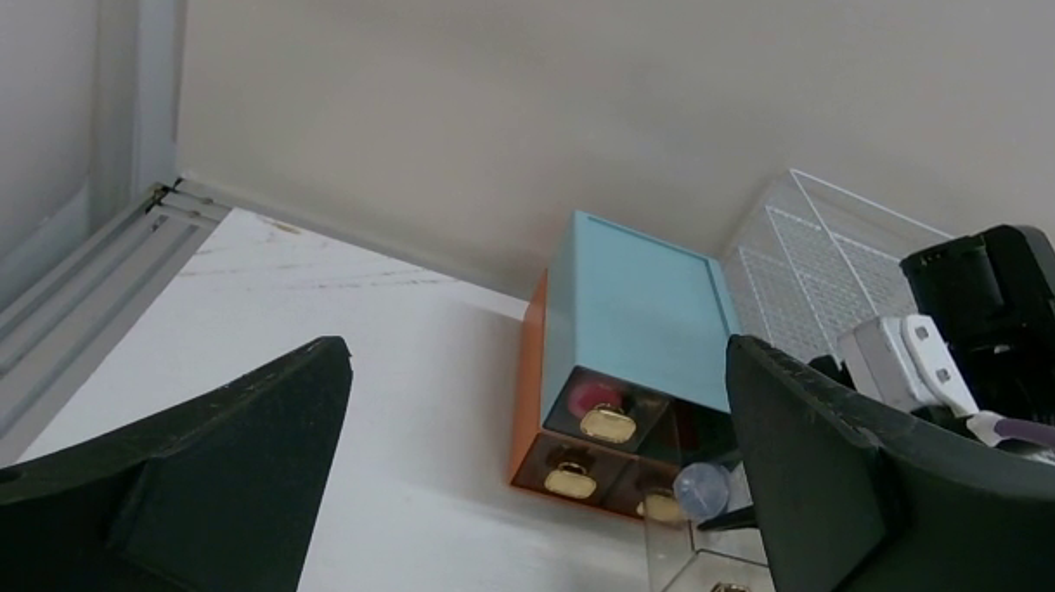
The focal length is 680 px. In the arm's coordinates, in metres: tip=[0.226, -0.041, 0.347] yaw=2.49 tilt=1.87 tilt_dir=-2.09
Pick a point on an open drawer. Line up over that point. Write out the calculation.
Open drawer: at (709, 580)
Going straight down, the gripper lands: below the image
Error right in the image ≈ 0.192 m
Error up in the image ≈ 0.130 m
Image right, in the arm's axes = (cos(yaw), sin(yaw)) = (cos(2.49), sin(2.49)) = (-0.795, 0.606)
Image up, in the arm's axes = (-sin(yaw), cos(yaw)) = (-0.606, -0.795)
Move = error right × image right + error up × image up = 0.192 × (-0.795, 0.606) + 0.130 × (-0.606, -0.795) = (-0.231, 0.013) m
Target = tip + move = (0.226, -0.041) + (-0.231, 0.013) = (-0.005, -0.028) m
Length of the move = √((-0.231)² + 0.013²) = 0.231 m
Already lined up (within 0.02 m)? 0.231 ≥ 0.02, so no
